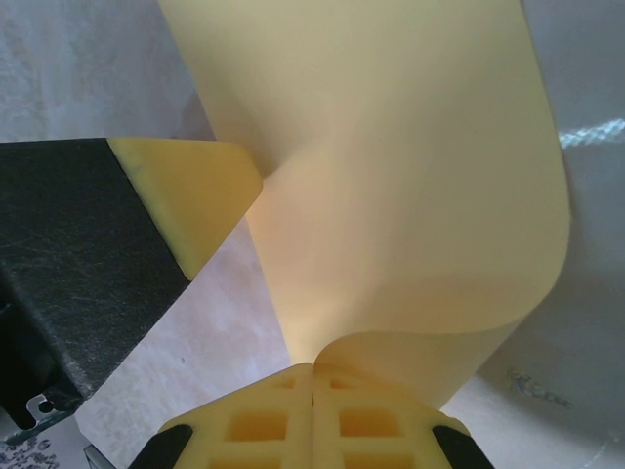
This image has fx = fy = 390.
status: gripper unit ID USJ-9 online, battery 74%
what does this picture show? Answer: A wrist-camera view of yellow ribbed gripper fingers at a curled, pale yellow sheet-like piece, with a black and yellow object at the left over a pale surface.
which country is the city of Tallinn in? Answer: Estonia
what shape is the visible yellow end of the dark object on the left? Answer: Roughly triangular, blunt tip
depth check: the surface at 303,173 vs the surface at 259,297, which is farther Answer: surface at 259,297
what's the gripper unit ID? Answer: The gripper unit ID is USJ-9.
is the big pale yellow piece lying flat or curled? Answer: Curled over at the lower end
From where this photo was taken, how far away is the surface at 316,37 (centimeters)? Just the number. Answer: 9.5
